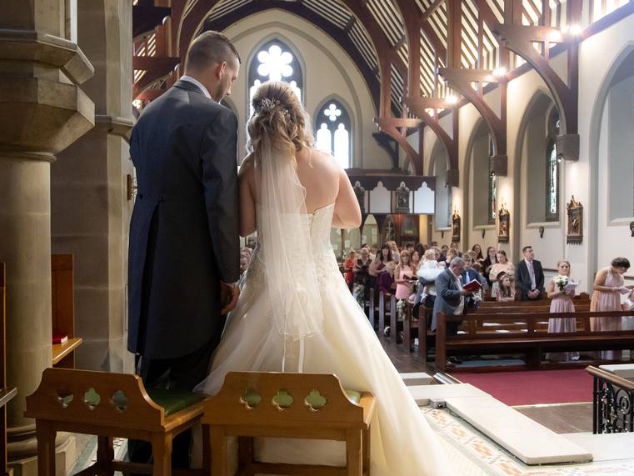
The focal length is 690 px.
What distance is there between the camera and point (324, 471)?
7.35 ft

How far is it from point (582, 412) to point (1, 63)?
5.05 meters

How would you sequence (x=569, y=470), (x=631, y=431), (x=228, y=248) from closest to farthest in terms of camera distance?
(x=228, y=248), (x=569, y=470), (x=631, y=431)

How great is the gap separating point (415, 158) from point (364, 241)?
12.1 ft

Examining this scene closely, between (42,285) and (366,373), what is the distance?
128 cm

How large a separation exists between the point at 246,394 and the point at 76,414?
1.64 feet

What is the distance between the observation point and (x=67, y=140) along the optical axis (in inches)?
105

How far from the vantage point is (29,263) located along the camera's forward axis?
2.56 metres

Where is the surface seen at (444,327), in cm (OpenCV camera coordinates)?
(134, 94, 726)

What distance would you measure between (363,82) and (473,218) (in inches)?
287

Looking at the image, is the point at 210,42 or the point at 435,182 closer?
the point at 210,42

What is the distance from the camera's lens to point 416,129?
20.7m

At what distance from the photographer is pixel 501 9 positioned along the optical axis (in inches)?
531

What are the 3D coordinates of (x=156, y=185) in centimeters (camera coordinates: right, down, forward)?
(-57, -18, 240)

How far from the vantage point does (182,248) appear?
2.37 m

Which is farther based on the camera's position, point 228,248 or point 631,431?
point 631,431

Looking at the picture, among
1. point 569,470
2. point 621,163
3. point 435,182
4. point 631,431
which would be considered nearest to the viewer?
point 569,470

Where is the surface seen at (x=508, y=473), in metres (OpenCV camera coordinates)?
(0.79, 0.98, 2.88)

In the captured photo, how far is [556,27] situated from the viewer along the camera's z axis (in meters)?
11.3

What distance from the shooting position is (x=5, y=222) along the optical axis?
2.49 meters

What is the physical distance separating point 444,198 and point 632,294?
10510mm

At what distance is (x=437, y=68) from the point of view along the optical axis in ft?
41.8

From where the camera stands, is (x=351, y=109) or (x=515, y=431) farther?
(x=351, y=109)
